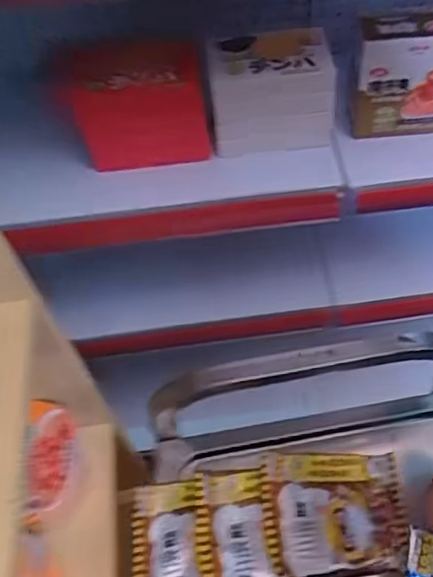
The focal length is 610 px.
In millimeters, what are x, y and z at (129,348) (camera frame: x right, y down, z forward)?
(-136, 95, 1014)

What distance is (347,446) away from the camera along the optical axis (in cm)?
74.4

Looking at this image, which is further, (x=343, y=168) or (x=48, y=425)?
(x=343, y=168)

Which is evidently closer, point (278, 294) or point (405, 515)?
point (405, 515)

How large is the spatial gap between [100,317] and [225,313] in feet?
0.63

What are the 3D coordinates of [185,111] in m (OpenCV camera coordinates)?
(-0.034, -0.207, 0.708)

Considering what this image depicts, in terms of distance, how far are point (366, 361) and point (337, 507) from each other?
0.527 feet

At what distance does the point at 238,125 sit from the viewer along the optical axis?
73.2 cm

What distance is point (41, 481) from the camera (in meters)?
0.69

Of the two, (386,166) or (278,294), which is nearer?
(386,166)

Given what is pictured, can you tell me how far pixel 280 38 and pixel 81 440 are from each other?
551 mm

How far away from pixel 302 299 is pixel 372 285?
0.11m

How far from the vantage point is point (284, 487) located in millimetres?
673

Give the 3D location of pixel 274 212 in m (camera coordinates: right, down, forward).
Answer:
(0.072, -0.093, 0.732)

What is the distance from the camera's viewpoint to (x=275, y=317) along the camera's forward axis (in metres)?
0.99

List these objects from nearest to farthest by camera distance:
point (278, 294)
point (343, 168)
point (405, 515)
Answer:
point (405, 515), point (343, 168), point (278, 294)

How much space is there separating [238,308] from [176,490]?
0.33 meters

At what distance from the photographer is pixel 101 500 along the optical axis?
0.79 meters

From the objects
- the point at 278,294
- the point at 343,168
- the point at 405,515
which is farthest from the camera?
the point at 278,294

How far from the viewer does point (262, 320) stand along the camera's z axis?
98.7cm

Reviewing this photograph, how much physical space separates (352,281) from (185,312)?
0.27 meters

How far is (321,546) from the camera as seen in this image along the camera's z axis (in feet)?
2.13
